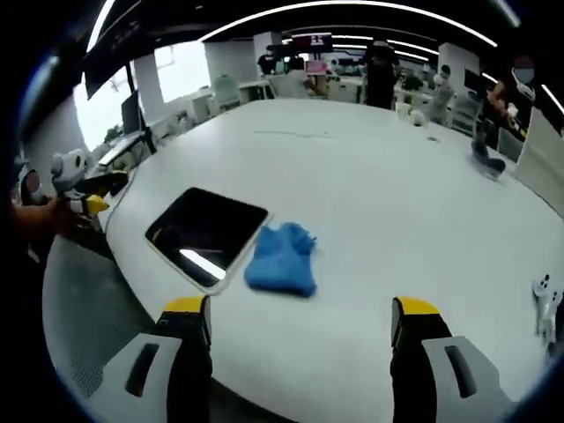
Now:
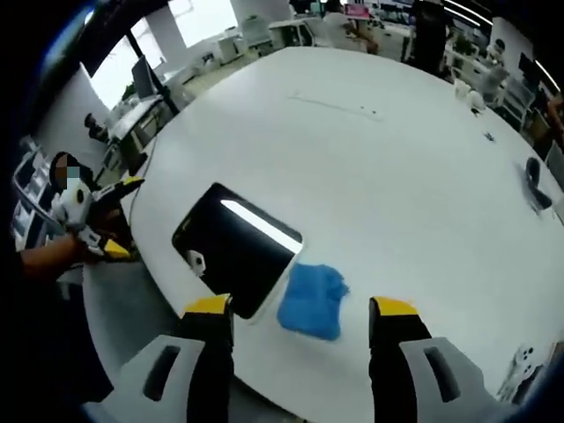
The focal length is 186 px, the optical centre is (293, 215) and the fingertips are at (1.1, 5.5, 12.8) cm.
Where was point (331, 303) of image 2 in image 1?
[301, 258]
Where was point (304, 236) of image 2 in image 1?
[270, 211]
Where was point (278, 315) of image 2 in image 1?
[246, 275]
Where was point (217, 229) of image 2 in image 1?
[189, 218]
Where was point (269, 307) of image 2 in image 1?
[236, 271]
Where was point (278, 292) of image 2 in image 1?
[246, 256]
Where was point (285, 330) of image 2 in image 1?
[255, 290]
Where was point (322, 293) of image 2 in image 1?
[289, 247]
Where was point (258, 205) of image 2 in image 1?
[228, 198]
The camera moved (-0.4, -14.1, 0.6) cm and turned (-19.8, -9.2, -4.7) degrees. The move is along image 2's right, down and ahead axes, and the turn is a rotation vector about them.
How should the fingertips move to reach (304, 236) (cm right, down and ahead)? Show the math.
Match in image 1: (270, 211)
Lens distortion: small
With the camera's turn undone = (270, 211) rotated by (19.8, 9.2, 4.7) degrees = (303, 143)
Disparity in y = 143 - 236 = -93 px
Pixels from centre = 143 - 215 = -72 px
Depth = (focal length × move down - pixels from centre × move ahead) / disparity = (186 × (-14.1) - (-72) × 0.6) / (-93) = (-2622.6 - (-43.2)) / (-93) = -2579.4 / (-93) = 27.7 cm
Right of the camera = (x - centre x) × depth / focal length = (304 - 293) × 27.7 / 186 = 1.6 cm
Down from the camera = (y - centre y) × depth / focal length = (236 - 215) × 27.7 / 186 = 3.1 cm
From the fingertips = (right, down, depth) - fingertips = (1.6, 3.1, 27.7) - (1.1, 5.5, 12.8) = (0.5, -2.4, 14.9) cm
Between the fingers? no
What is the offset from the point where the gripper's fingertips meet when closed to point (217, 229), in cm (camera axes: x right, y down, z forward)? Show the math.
Match in image 1: (189, 218)
Lens distortion: large, but it mostly cancels out here
With the camera's turn undone = (189, 218) rotated by (19.8, 9.2, 4.7) degrees = (223, 146)
Disparity in y = 146 - 229 = -83 px
Pixels from centre = 146 - 215 = -69 px
Depth = (focal length × move down - pixels from centre × move ahead) / disparity = (186 × (-14.1) - (-69) × 0.6) / (-83) = (-2622.6 - (-41.4)) / (-83) = -2581.2 / (-83) = 31.1 cm
Right of the camera ≈ -13.5 cm
Down from the camera ≈ 2.4 cm
From the fingertips = (right, down, depth) - fingertips = (-13.5, 2.4, 31.1) - (1.1, 5.5, 12.8) = (-14.6, -3.1, 18.3) cm
Between the fingers? no
